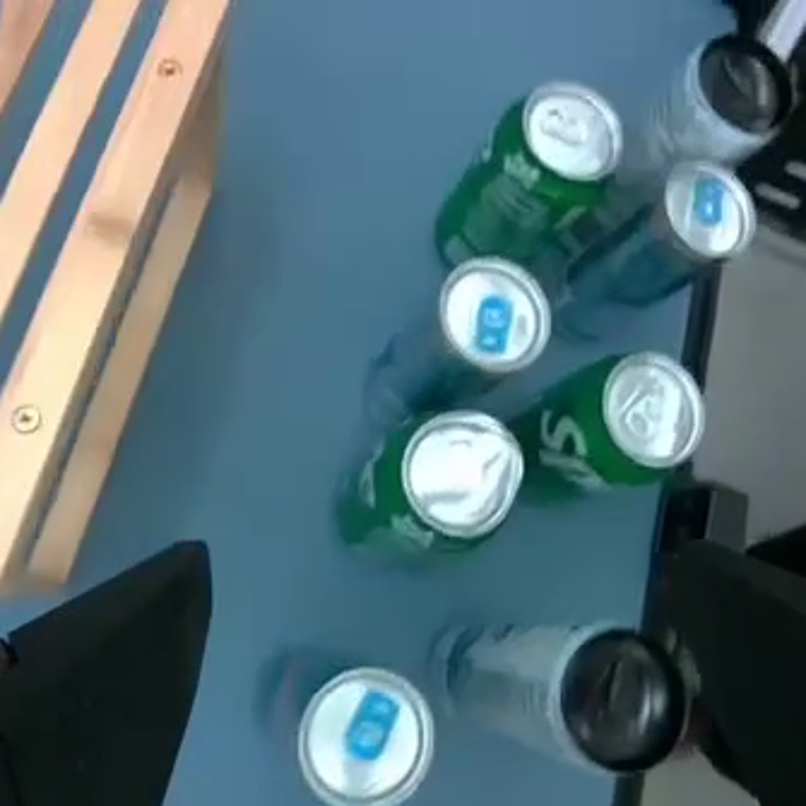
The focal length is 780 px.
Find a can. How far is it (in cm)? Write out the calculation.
Location: (540, 176)
Opposite edges: (481, 151), (577, 216)
Apparent size = sqrt((577 - 481)^2 + (216 - 151)^2) = 116 px
Physical size: about 6.3 cm
Depth = focal length * physical size / apparent size = 780 * 6.3 / 116 = 42.4 cm
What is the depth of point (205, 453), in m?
0.438
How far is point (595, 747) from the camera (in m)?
0.297
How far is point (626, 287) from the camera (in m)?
0.441
